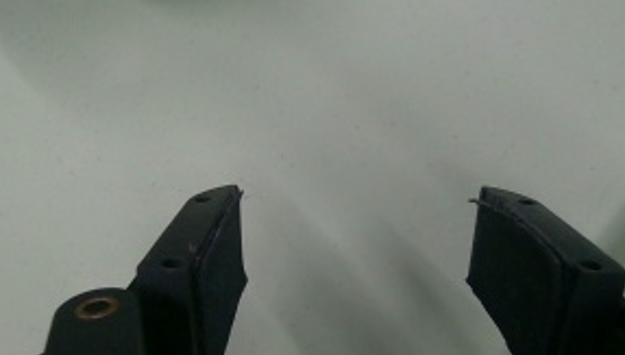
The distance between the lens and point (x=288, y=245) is 5.6 in.
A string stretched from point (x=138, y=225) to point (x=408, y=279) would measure 3.3 in.
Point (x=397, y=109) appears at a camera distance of 6.1 in.
